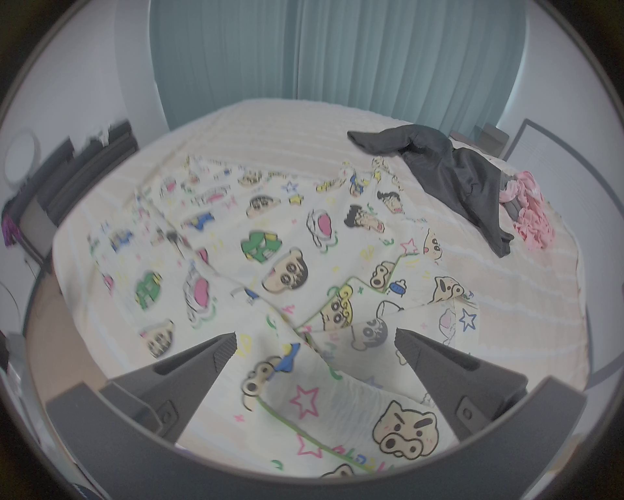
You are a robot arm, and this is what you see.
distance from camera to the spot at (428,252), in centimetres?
20.1 cm
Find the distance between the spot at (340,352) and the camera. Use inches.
5.6 in
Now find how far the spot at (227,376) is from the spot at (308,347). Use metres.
0.074 m
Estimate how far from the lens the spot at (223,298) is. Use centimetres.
14.7 cm
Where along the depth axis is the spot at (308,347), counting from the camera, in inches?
4.8 in
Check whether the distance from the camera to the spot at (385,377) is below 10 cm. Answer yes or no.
no
